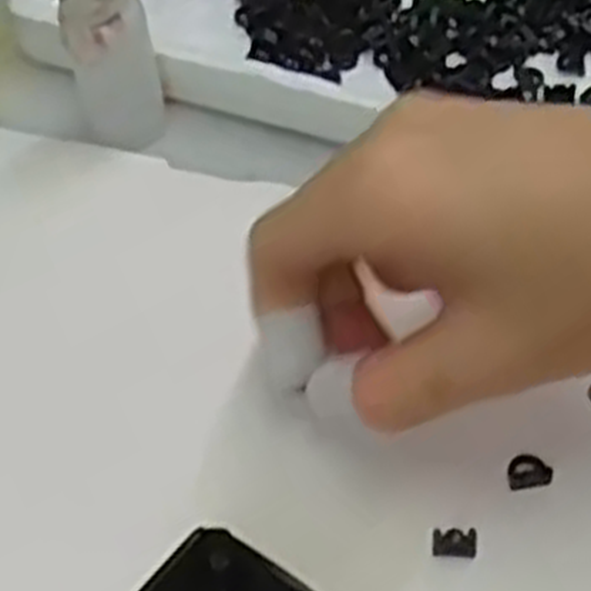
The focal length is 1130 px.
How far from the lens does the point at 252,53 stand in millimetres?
355

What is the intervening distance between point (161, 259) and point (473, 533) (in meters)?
0.131

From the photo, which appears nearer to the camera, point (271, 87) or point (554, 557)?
point (554, 557)

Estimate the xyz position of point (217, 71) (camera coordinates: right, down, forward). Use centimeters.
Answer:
(-2.4, -7.0, 35.3)

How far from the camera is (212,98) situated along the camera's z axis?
35.9cm

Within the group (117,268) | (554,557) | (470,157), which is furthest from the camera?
(117,268)

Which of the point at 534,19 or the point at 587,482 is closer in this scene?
the point at 587,482

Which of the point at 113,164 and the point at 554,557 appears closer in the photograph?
the point at 554,557

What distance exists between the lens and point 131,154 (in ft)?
1.162

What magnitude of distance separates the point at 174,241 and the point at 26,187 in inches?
1.94

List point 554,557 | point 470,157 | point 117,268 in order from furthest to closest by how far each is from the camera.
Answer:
point 117,268, point 554,557, point 470,157

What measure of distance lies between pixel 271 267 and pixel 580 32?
0.542 ft

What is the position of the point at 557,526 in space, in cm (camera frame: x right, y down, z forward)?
(6.1, 5.4, 26.3)

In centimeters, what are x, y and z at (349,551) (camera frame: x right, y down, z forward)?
(1.3, 5.9, 26.4)

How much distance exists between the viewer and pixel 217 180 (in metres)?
0.349

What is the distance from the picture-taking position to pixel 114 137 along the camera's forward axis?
0.359 meters

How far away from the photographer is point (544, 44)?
0.361 m

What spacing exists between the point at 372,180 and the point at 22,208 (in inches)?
6.04

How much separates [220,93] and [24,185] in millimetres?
66

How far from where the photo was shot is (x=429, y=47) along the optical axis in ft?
1.174

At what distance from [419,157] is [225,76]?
0.460ft

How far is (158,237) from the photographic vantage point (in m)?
0.344

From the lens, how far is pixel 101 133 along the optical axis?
0.358m
